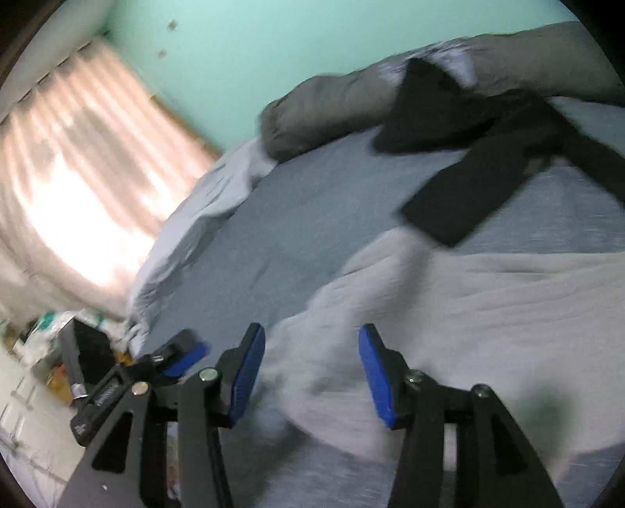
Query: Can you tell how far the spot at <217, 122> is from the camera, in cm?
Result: 130.9 centimetres.
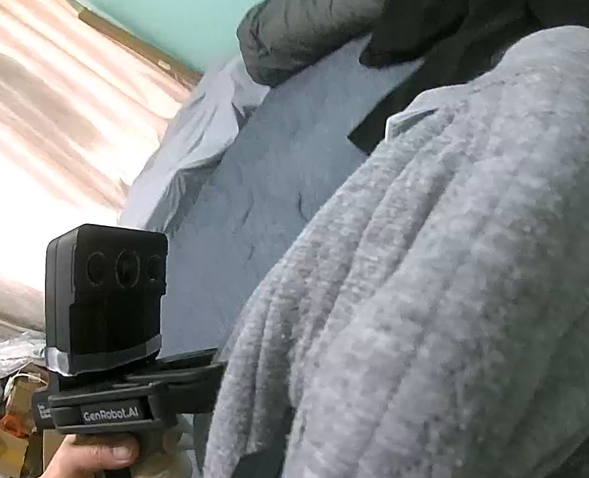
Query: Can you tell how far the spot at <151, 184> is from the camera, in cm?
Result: 131.7 centimetres.
